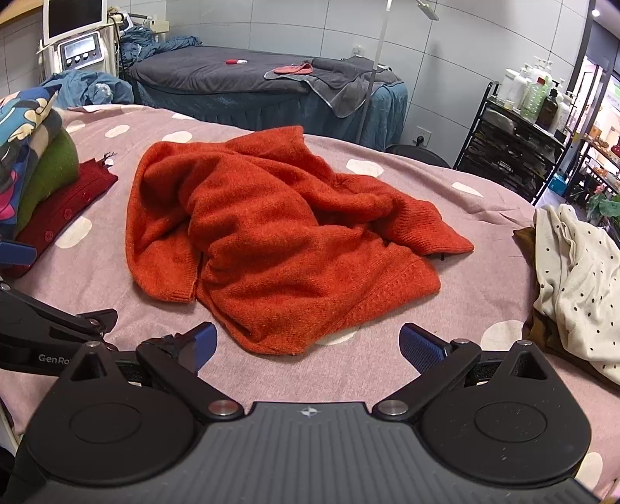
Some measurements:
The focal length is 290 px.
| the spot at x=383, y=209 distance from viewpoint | 12 inches. |
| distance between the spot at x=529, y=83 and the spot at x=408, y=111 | 29 inches. |
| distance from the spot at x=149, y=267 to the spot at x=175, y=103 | 48 inches. |
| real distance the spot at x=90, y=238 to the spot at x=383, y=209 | 16 inches. |
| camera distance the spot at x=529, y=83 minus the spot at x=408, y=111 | -26 inches. |
